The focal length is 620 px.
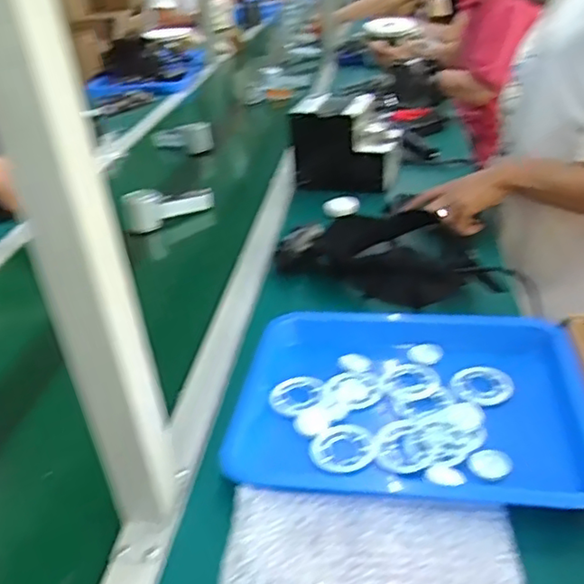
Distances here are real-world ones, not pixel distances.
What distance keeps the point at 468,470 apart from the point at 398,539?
101 mm

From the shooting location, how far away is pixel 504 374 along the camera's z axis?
646mm

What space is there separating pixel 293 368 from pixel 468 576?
29.3 centimetres

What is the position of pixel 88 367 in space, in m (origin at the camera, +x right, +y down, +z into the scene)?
(-0.145, 0.054, 0.445)

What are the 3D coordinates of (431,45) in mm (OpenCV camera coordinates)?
(434, -770, 1924)

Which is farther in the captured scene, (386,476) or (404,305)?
(404,305)

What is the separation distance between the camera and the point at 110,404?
461mm

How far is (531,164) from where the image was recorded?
870 millimetres

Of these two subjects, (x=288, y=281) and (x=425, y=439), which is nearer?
(x=425, y=439)

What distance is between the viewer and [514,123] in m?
0.949

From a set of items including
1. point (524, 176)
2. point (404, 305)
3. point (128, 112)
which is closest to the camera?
point (404, 305)

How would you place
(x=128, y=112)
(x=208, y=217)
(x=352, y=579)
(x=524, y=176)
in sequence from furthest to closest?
(x=128, y=112) → (x=208, y=217) → (x=524, y=176) → (x=352, y=579)

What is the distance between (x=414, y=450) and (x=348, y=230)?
0.399m

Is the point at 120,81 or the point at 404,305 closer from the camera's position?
the point at 404,305

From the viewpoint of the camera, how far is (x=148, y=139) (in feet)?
4.943

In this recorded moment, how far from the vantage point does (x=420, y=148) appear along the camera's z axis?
1.199m

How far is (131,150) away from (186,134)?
0.151 meters

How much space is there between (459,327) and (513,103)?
43.5 cm

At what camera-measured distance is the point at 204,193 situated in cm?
109.8

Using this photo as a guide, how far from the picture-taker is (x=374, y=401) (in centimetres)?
63.0

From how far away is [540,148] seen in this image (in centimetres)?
89.9

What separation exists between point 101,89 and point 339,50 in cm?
78.3

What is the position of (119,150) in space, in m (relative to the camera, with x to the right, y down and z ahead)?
(-0.404, -0.332, 1.454)
